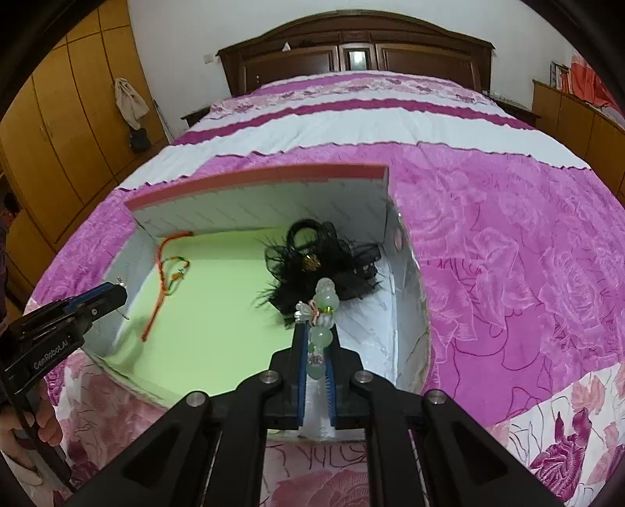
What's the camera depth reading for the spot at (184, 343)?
Around 174 millimeters.

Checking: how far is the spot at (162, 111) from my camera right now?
Estimated at 1582 millimeters.

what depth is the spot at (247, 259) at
Depth: 218 millimeters.

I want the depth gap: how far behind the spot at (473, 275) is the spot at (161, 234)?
86 millimeters, approximately.

